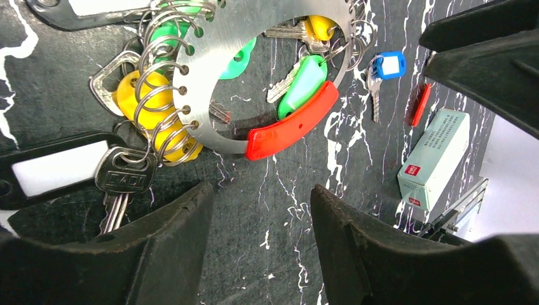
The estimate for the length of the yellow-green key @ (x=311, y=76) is 41 millimeters.
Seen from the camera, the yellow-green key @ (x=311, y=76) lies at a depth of 170 millimeters.
